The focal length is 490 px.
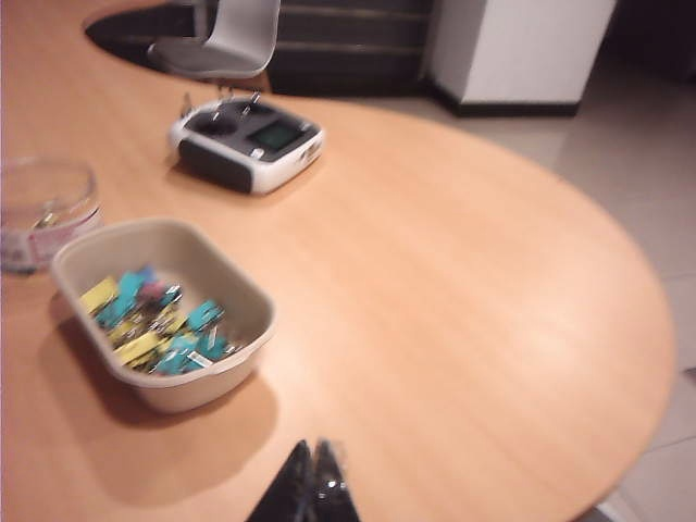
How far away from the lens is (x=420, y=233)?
0.56 meters

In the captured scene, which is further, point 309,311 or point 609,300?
point 609,300

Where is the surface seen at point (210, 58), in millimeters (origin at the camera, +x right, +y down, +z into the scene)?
(-599, -837, 2067)

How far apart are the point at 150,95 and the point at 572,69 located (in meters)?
3.23

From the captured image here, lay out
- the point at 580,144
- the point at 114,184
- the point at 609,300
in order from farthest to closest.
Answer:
the point at 580,144 > the point at 114,184 > the point at 609,300

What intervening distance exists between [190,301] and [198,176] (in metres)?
0.24

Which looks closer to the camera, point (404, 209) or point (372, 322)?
point (372, 322)

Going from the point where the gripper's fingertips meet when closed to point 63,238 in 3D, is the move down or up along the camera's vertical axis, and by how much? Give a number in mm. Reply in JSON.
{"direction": "up", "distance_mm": 55}

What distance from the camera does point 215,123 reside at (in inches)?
23.89

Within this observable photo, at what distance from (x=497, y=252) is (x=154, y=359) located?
36.6cm

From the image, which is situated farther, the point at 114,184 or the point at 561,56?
the point at 561,56

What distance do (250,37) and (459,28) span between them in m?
1.62

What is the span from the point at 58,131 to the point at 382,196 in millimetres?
446

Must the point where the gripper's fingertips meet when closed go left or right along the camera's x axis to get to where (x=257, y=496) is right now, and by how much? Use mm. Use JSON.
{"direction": "left", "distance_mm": 49}

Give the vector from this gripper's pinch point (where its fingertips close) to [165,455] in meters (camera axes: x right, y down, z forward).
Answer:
(-0.109, 0.086, 0.216)

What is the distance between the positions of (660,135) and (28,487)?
4.07 metres

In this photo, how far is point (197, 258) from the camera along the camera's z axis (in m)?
0.42

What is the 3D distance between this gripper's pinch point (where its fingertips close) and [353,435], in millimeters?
256

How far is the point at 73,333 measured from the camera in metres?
0.38

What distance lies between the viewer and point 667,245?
7.426ft

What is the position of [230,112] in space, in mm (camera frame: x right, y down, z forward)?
(-160, -189, 639)

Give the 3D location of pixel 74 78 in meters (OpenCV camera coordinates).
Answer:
(-0.472, -0.304, 0.838)

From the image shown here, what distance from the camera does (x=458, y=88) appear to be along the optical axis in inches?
128.82

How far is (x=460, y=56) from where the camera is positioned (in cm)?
321.4

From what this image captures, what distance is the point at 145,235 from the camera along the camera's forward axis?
42.8 cm

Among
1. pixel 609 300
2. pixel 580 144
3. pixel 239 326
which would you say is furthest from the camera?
pixel 580 144

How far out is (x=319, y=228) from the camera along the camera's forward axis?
1.791ft
